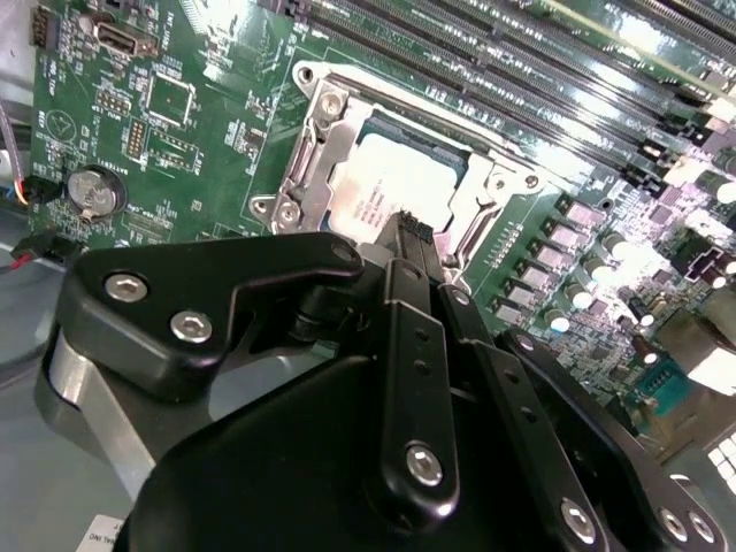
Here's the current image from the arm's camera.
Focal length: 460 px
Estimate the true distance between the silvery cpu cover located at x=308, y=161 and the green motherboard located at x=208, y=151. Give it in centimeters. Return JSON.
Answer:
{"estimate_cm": 4.2}
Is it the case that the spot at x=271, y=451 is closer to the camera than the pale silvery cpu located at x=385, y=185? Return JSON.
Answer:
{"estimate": true}
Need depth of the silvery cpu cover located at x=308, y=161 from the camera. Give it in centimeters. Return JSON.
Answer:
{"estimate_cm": 17.5}
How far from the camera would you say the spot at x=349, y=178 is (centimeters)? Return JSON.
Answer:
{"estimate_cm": 17.5}
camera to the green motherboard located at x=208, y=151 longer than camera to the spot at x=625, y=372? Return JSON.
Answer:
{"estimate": false}
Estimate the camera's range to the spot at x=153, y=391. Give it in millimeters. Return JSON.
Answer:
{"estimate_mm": 71}
